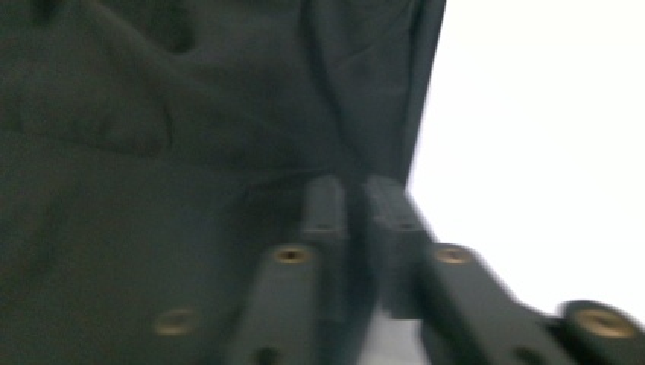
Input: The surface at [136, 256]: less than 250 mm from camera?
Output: yep
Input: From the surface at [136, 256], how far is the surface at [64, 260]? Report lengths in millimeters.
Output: around 33 mm
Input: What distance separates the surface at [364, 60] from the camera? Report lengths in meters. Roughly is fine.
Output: around 0.15 m
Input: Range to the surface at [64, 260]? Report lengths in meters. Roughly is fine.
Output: around 0.14 m
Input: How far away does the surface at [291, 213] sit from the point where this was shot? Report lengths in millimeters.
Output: around 141 mm
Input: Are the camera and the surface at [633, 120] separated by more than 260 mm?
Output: nope
